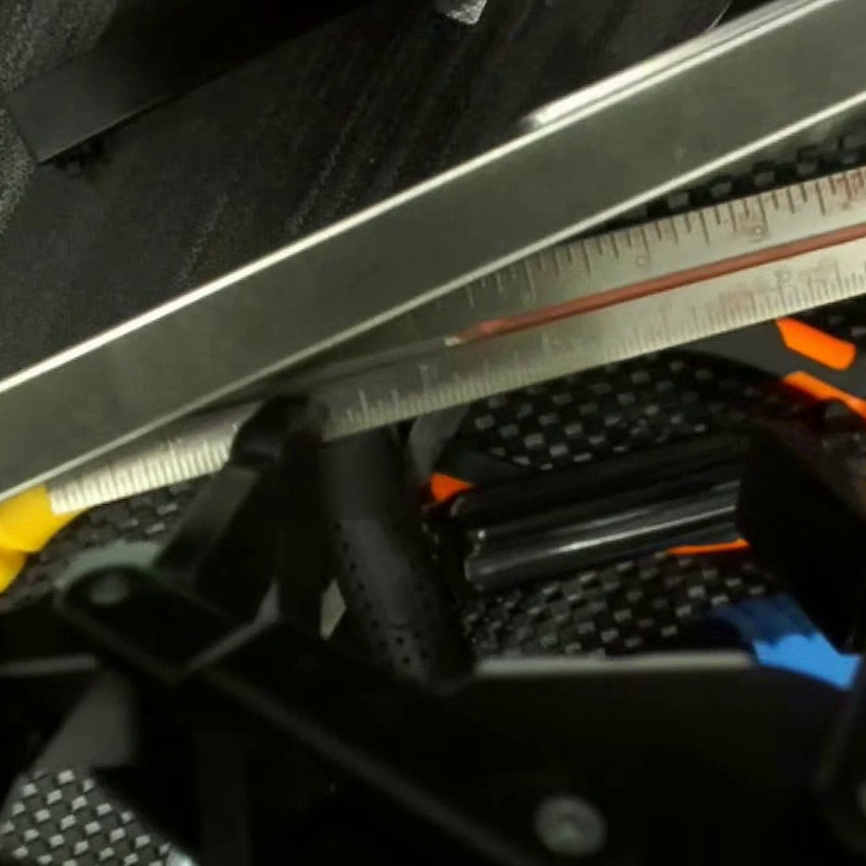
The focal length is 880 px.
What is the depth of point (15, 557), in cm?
16.7
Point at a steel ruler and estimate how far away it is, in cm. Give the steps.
Location: (681, 278)
Edge pixels: (686, 213), (718, 332)
Span in the image = sqrt((718 - 686)^2 + (332 - 213)^2) = 123 px
Real span ≈ 2.4 cm
Distance = focal length * real span / span in the image = 880 * 2.4 / 123 = 17.2 cm
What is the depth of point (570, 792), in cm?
7.2
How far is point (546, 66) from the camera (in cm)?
89.3
